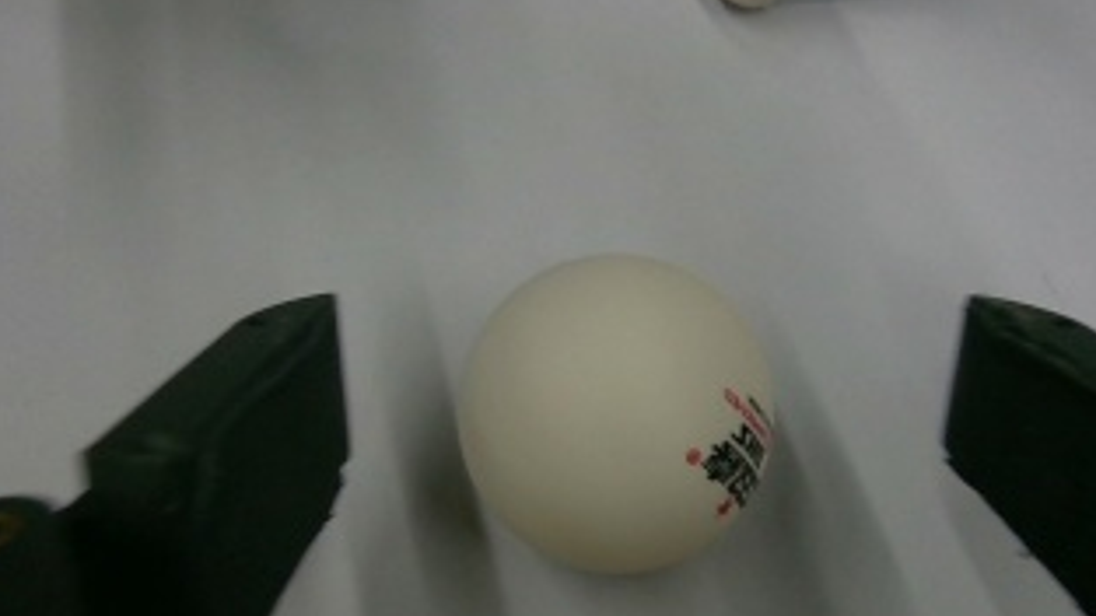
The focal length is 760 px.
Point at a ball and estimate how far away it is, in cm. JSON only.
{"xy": [614, 411], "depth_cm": 8.2}
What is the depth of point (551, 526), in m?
0.09
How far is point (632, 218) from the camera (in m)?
0.13
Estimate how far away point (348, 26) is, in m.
0.15
